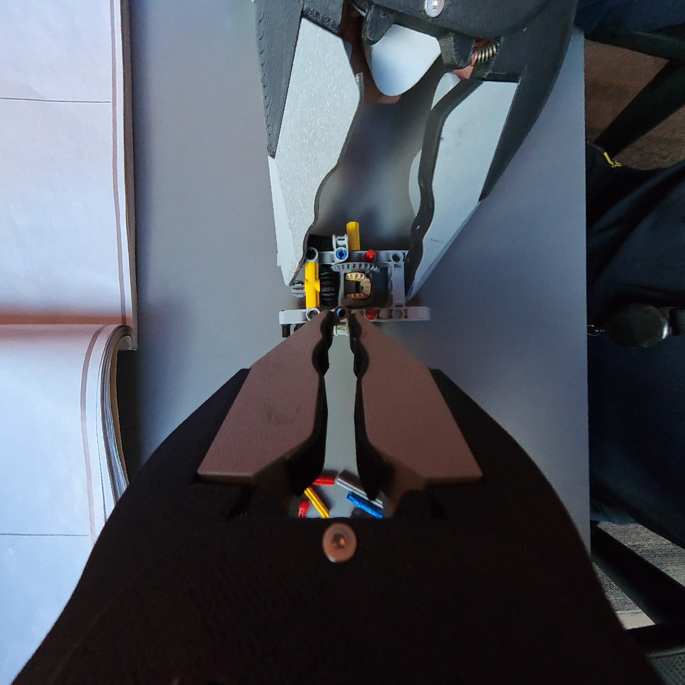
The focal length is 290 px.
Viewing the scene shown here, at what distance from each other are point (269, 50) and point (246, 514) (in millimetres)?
135

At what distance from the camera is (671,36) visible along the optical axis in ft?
0.800

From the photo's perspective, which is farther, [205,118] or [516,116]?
[205,118]

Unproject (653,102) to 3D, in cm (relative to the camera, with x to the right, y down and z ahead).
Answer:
(36.0, -27.7, 33.2)

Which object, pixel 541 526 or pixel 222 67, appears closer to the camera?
pixel 541 526

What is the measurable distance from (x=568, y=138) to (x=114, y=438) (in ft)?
1.099

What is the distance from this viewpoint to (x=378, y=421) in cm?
7.7

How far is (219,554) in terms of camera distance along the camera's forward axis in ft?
0.158

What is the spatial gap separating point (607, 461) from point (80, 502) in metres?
0.367

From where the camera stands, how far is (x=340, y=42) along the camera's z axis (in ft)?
0.306

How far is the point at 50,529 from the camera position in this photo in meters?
0.145

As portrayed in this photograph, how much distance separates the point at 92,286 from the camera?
15.9cm

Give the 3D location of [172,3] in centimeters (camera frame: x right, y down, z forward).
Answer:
(-10.3, -20.5, 17.4)

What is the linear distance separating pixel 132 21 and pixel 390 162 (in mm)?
174

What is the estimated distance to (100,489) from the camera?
0.143m

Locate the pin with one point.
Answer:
(341, 313)

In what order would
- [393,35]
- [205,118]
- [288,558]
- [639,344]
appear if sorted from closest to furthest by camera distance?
[288,558] < [393,35] < [205,118] < [639,344]

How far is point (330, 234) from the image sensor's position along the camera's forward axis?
0.589 feet
